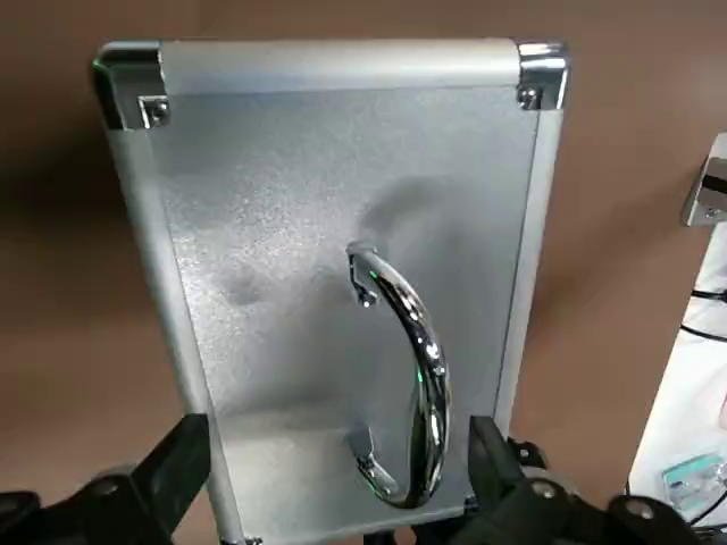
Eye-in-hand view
Q: camera to the curved metal handle seen at (428, 386) distance pls
In centimeters, please.
A: 14.6 centimetres
Q: The surface at (449, 485) is how far from the camera? In centimeters, please.
A: 22.8 centimetres
Q: Where along the depth axis is the surface at (168, 321), counting from the camera? In centimeters, please.
A: 16.0 centimetres
